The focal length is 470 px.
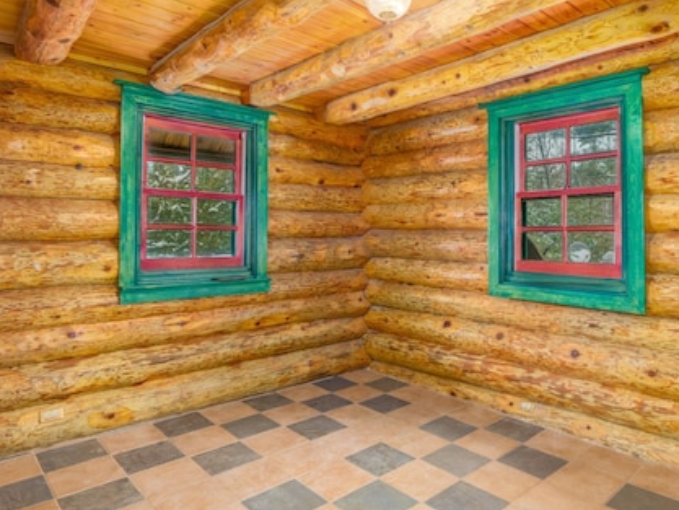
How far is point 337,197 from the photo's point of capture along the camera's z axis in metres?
5.80

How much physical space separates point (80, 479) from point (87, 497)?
289mm

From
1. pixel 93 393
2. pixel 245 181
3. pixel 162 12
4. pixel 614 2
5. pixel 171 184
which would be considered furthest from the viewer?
pixel 171 184

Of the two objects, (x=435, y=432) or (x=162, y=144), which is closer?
(x=435, y=432)

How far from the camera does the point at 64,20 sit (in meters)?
3.10

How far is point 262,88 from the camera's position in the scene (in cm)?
477

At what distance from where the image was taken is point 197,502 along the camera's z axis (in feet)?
10.4

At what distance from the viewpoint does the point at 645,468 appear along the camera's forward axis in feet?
10.6

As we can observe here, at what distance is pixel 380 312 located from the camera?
582 centimetres

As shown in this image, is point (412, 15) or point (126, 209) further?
point (126, 209)

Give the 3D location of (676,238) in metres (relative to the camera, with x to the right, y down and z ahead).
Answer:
(2.53, -0.12, 3.20)

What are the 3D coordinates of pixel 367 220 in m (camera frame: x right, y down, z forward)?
(0.39, -0.44, 6.00)

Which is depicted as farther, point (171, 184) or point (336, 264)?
point (171, 184)

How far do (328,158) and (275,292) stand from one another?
1723mm

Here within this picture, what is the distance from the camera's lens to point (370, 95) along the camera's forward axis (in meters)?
4.82

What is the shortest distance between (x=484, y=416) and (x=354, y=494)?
5.76 ft

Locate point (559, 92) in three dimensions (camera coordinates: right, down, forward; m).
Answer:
(1.92, -1.42, 3.84)

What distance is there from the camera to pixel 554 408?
3.93 meters

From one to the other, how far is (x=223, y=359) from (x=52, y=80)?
2.87 metres

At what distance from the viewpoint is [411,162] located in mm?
5337

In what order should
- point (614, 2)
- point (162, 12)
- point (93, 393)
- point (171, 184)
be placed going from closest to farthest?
1. point (614, 2)
2. point (162, 12)
3. point (93, 393)
4. point (171, 184)

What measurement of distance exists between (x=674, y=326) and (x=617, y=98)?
6.12ft

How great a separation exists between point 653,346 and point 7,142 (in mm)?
5217
